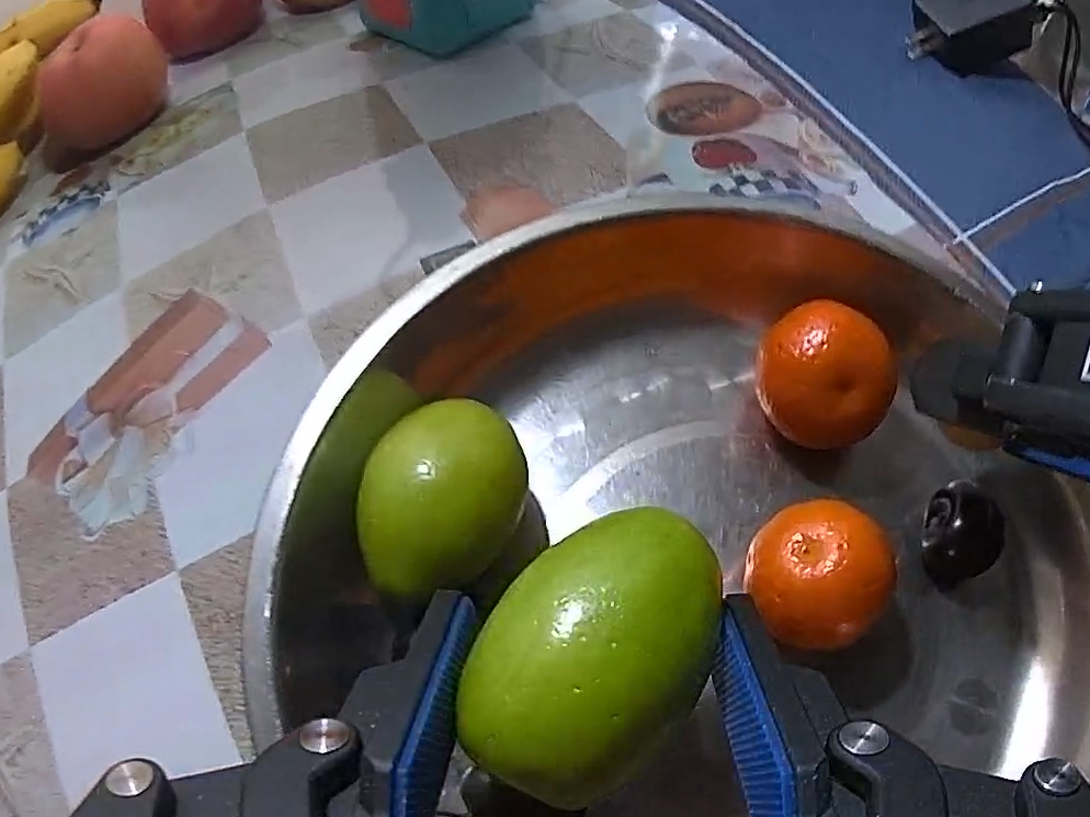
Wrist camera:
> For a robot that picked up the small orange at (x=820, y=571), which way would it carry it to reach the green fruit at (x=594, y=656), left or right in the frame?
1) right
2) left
2)
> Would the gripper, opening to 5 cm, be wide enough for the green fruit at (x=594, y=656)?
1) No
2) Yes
2)
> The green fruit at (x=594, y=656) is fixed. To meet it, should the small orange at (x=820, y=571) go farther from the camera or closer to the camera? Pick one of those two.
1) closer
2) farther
1)
